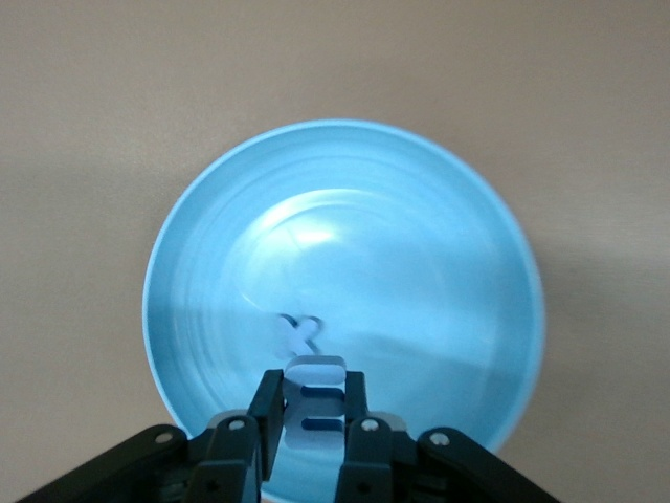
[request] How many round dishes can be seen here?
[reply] There is one round dish.
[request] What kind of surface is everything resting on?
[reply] It looks like a plain, smooth beige or tan surface.
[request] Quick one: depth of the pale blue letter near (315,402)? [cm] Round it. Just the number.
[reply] 15
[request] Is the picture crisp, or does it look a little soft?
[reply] A little soft and slightly grainy.
